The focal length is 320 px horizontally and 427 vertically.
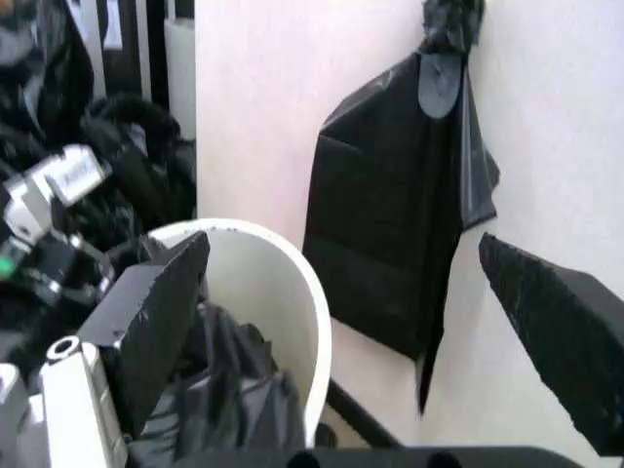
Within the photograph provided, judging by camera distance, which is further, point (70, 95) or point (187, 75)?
point (187, 75)

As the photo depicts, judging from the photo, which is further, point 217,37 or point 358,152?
point 217,37

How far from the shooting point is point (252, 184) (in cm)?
73.1

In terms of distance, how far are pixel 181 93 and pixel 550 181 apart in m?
1.11

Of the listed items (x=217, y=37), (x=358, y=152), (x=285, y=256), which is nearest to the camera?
(x=285, y=256)

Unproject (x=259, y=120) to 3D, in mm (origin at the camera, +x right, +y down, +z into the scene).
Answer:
(-103, -182, 673)

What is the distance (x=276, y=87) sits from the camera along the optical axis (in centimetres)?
62.6

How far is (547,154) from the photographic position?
14.64 inches

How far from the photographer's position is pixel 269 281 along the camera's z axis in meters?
0.36

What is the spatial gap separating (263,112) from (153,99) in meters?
0.70

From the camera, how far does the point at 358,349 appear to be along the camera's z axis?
635 mm

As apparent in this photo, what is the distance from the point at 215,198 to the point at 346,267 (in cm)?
45.2

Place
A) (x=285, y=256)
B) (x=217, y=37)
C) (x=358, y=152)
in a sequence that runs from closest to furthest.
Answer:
(x=285, y=256) → (x=358, y=152) → (x=217, y=37)

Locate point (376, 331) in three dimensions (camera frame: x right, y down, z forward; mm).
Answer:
(117, 123, 540)

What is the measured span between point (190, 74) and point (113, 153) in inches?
16.00

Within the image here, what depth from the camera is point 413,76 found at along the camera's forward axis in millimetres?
420

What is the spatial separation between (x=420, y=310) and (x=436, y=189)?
0.14m

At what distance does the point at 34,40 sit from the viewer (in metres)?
0.79

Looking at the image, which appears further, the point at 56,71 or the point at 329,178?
the point at 56,71

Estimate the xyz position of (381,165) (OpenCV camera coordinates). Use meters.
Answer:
(0.107, -0.076, 0.462)

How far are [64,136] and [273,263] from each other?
0.83m

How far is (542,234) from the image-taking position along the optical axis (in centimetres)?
39.0

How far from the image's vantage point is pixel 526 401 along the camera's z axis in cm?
44.2
